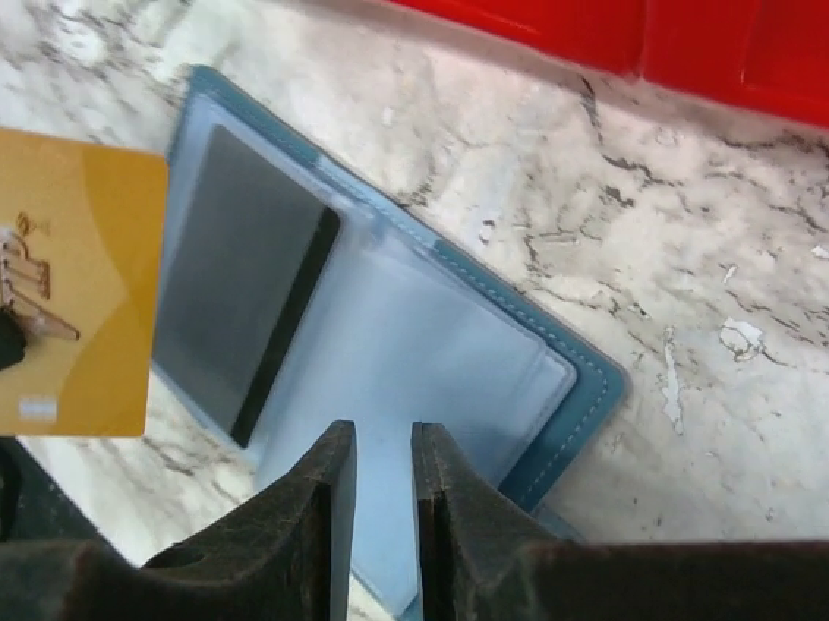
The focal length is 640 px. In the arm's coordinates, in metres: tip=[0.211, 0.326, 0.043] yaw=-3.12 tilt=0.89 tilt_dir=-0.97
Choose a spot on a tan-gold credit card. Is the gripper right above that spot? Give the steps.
Tan-gold credit card: at (10, 216)
Where the gripper would land: (443, 409)
Error right in the image ≈ -0.053 m
Error up in the image ≈ 0.050 m
Image right, in the arm's axes = (cos(yaw), sin(yaw)) = (cos(-3.12), sin(-3.12)) = (-1.000, -0.022)
Image up, in the arm's axes = (-sin(yaw), cos(yaw)) = (0.022, -1.000)
Move = error right · image right + error up · image up = -0.053 · (-1.000, -0.022) + 0.050 · (0.022, -1.000) = (0.054, -0.049) m
New position = tip + move = (0.211, 0.326) + (0.054, -0.049) = (0.265, 0.277) m
Distance to move = √(0.054² + (-0.049)²) = 0.073 m
Lined up (within 0.02 m)? 0.073 ≥ 0.02, so no
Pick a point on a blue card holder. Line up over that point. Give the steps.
Blue card holder: at (334, 318)
Where the gripper would land: (443, 409)
Error right in the image ≈ -0.027 m
Error up in the image ≈ 0.025 m
Image right, in the arm's axes = (cos(yaw), sin(yaw)) = (cos(-3.12), sin(-3.12)) = (-1.000, -0.022)
Image up, in the arm's axes = (-sin(yaw), cos(yaw)) = (0.022, -1.000)
Move = error right · image right + error up · image up = -0.027 · (-1.000, -0.022) + 0.025 · (0.022, -1.000) = (0.028, -0.024) m
New position = tip + move = (0.211, 0.326) + (0.028, -0.024) = (0.239, 0.302) m
Distance to move = √(0.028² + (-0.024)²) = 0.037 m
Lined up before the move (within 0.02 m)? 0.037 ≥ 0.02, so no
